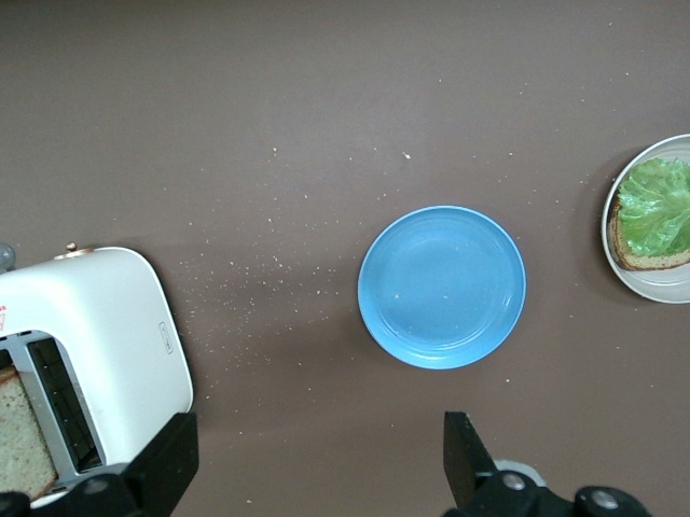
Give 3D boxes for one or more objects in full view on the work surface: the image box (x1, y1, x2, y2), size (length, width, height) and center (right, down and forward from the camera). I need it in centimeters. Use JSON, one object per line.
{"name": "blue plate", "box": [358, 206, 526, 369], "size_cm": [19.3, 19.2, 2.1], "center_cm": [11.6, 3.6, 50.4]}

